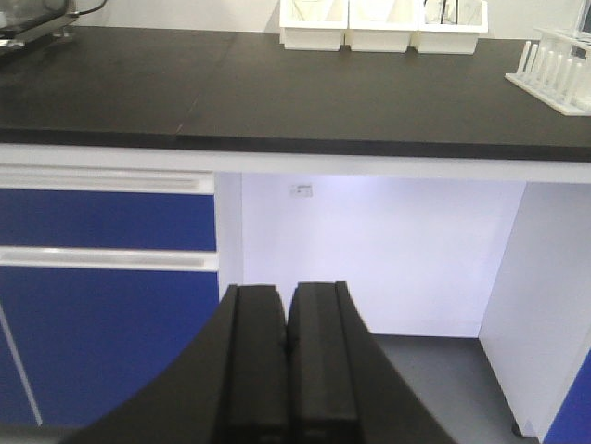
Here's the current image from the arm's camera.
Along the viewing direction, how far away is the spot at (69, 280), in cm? 77.0
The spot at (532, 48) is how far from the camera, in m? 0.878
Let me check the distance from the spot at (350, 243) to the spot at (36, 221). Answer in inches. 27.2
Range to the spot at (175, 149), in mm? 634
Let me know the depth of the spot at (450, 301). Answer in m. 1.228
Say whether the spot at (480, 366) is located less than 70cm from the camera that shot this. nope
